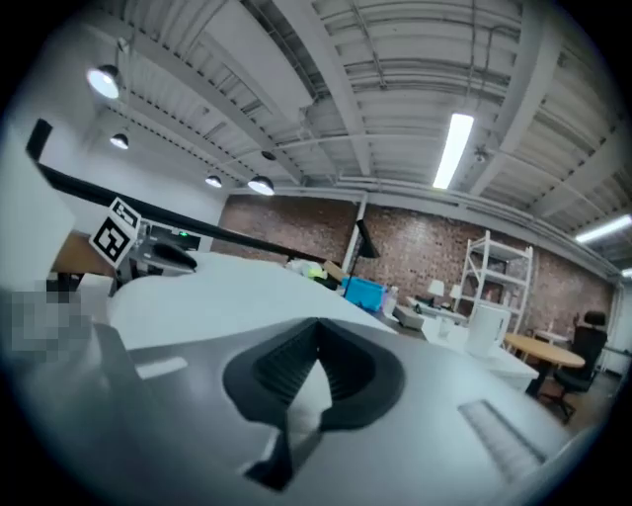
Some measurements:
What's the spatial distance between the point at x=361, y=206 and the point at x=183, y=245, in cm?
Best guess: 639.5 cm.
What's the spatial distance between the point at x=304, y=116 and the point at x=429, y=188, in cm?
Best guess: 217.6 cm.
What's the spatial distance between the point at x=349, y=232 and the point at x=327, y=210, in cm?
Best guess: 79.1 cm.
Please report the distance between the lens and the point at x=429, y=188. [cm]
201.9 cm from the camera.
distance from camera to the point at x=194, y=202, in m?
4.547 m from the camera.
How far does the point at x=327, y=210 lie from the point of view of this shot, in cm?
342.1 cm or so.
